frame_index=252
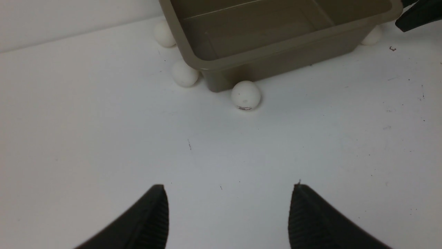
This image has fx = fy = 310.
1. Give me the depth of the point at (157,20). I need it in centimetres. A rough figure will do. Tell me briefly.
Roughly 55 cm.
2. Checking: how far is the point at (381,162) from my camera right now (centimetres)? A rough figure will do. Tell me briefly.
Somewhere near 40 cm.
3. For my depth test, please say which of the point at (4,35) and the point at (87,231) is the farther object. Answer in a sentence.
The farther one is the point at (4,35).
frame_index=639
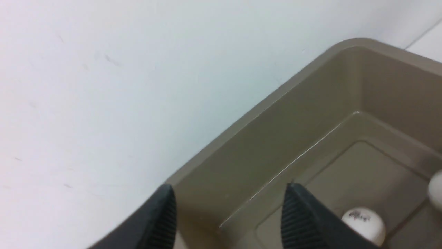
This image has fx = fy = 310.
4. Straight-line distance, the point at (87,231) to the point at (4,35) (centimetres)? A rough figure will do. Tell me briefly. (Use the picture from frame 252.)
35 cm or so.
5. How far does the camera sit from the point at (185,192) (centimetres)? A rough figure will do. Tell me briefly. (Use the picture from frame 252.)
Around 38 cm.
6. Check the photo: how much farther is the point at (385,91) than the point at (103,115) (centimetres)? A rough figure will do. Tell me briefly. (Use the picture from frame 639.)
Close to 11 cm.
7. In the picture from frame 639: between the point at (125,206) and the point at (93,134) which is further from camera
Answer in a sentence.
The point at (125,206), it's more distant.
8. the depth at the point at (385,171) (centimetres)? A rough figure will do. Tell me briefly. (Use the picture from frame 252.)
Roughly 39 cm.
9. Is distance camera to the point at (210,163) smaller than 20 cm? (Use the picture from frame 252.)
no
